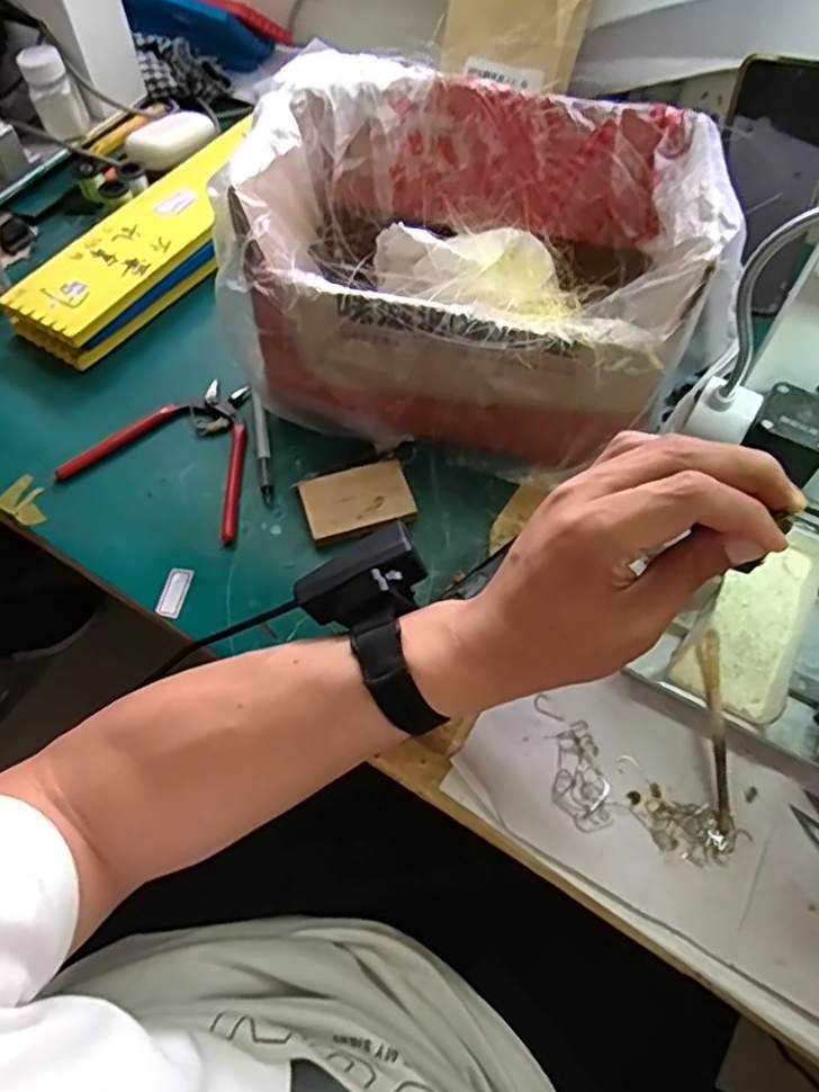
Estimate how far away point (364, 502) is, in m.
0.469
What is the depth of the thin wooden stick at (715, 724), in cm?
38.6
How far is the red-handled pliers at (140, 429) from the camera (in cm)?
50.7
